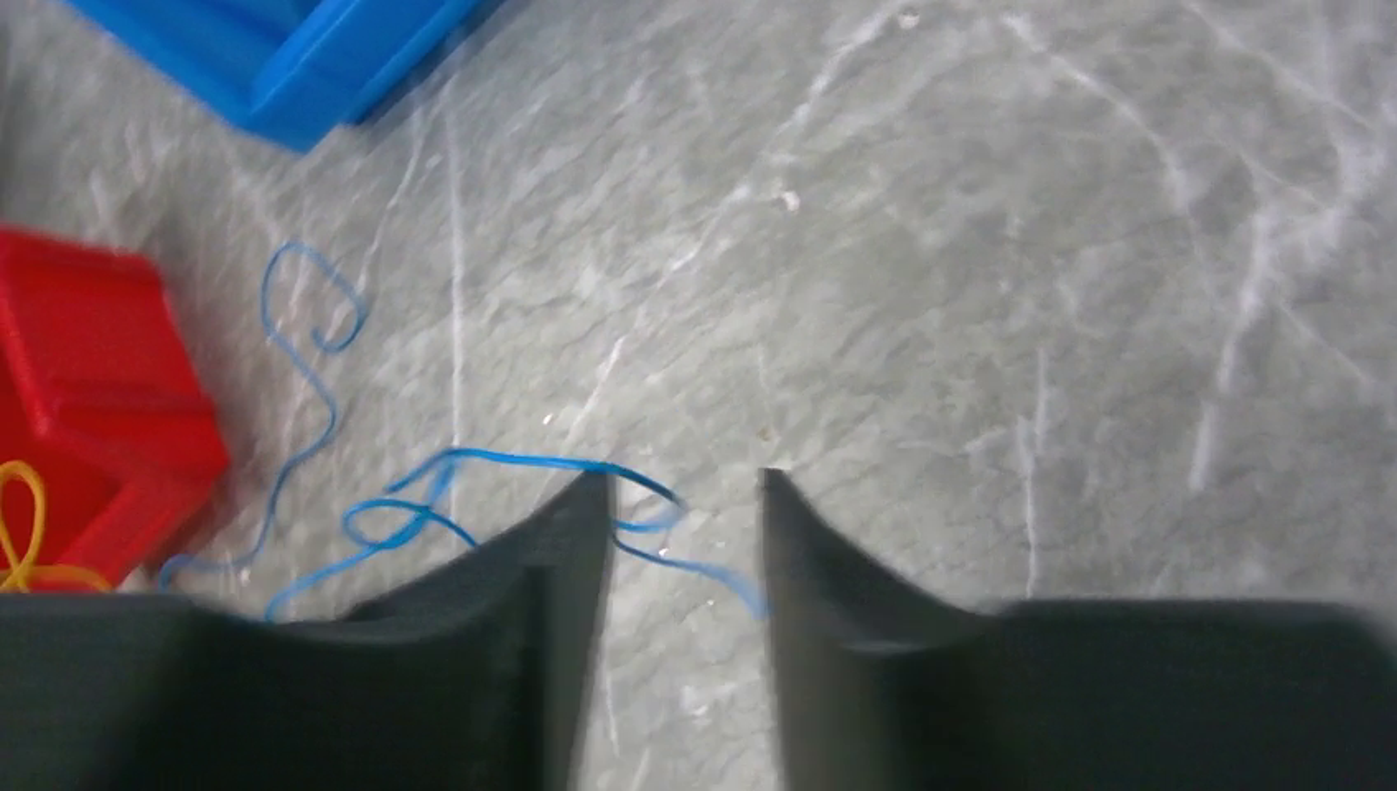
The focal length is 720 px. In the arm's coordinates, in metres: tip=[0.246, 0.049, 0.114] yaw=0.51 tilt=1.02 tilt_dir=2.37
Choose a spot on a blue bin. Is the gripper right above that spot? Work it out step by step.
Blue bin: pixel (294, 65)
Where the gripper would land: (828, 469)
Error right in the image: about -0.203 m
Error up in the image: about 0.164 m
Image right, in the arm's axes = (cos(yaw), sin(yaw)) = (cos(0.51), sin(0.51)) = (0.873, 0.488)
Image up, in the arm's axes = (-sin(yaw), cos(yaw)) = (-0.488, 0.873)
Move = error right * image right + error up * image up = -0.203 * (0.873, 0.488) + 0.164 * (-0.488, 0.873) = (-0.257, 0.044) m
Goal = tip + move = (0.246, 0.049) + (-0.257, 0.044) = (-0.011, 0.093) m
Distance to move = sqrt((-0.257)^2 + 0.044^2) = 0.261 m
Lined up (within 0.02 m)? 0.261 >= 0.02, so no
